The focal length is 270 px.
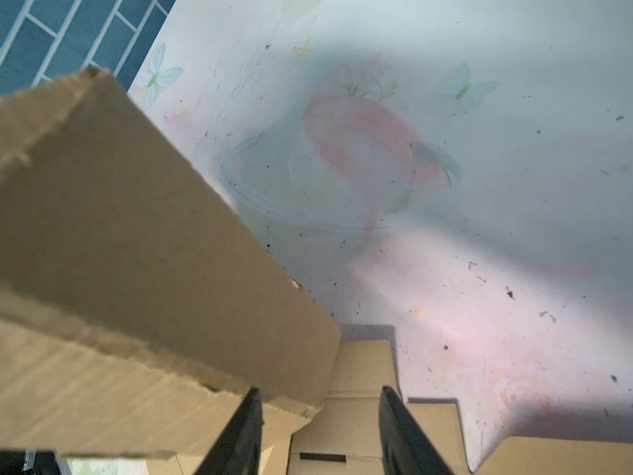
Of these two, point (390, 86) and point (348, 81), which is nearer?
point (390, 86)

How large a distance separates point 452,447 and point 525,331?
94 millimetres

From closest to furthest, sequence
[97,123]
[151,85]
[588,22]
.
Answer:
1. [97,123]
2. [588,22]
3. [151,85]

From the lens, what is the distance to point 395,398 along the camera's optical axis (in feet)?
0.270

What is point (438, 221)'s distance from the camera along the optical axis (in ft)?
0.752

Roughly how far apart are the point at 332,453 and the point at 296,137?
293 mm

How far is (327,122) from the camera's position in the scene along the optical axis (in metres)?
0.299

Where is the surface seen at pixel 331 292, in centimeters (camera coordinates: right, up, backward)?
(1.5, -5.0, -25.2)

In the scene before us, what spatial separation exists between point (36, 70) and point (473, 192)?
0.660m

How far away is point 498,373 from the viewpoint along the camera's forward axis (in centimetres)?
18.8

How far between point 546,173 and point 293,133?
239mm

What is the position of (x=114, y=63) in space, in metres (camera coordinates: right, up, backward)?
(-0.379, 0.304, -0.515)

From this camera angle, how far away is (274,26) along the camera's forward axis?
1.220 feet

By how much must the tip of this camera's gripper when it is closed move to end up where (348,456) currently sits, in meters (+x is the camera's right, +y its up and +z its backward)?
(0.027, -0.111, -0.117)

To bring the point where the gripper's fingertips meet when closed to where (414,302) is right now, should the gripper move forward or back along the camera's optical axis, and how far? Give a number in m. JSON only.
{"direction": "forward", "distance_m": 0.129}

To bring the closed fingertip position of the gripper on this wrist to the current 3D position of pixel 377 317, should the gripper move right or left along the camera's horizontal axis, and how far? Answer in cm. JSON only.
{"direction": "right", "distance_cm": 5.4}

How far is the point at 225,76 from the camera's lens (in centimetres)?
39.1

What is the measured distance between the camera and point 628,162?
0.619ft

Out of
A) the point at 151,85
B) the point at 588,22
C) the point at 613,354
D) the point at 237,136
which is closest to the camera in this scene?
the point at 613,354

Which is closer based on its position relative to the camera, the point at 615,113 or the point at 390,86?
the point at 615,113

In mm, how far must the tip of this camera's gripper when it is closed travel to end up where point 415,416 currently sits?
151

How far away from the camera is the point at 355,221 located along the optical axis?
10.19 inches

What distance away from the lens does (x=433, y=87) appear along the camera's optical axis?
26.0cm

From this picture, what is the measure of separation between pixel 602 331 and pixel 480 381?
82 mm

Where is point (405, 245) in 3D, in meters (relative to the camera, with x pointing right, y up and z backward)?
(0.079, -0.007, -0.235)

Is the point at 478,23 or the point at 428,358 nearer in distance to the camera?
the point at 428,358

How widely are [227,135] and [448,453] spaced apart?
0.386 metres
